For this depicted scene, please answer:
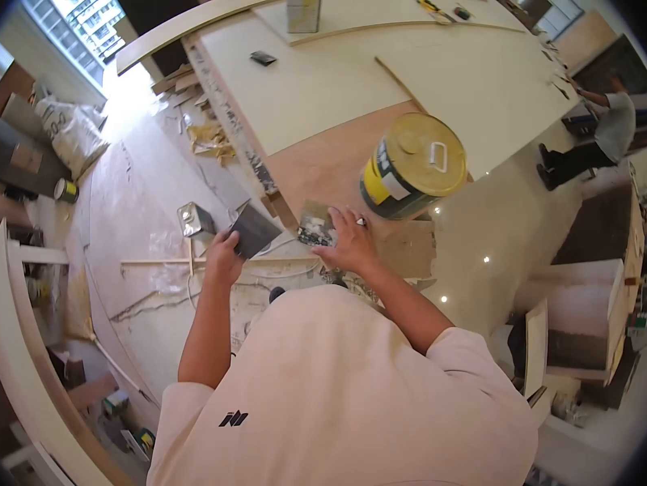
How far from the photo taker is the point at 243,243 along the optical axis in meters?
0.52

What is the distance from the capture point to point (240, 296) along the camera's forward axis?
131.3cm

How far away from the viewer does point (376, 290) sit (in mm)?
457

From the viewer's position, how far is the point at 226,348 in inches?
15.13

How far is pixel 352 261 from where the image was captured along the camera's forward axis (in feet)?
1.57

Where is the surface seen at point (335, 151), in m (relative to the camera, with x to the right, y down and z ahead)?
(0.030, -0.221, 0.575)

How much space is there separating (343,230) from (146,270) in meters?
1.38

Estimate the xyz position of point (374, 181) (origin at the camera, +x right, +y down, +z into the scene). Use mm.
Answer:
(100, -121, 472)

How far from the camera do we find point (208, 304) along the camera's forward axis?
403mm

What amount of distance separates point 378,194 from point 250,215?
0.28 m

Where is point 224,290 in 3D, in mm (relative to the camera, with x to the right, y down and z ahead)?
(-184, 88, 434)

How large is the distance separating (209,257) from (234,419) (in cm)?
33.4

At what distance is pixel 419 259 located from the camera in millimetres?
1411

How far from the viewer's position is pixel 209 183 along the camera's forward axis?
135.5cm

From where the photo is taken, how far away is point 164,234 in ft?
4.15
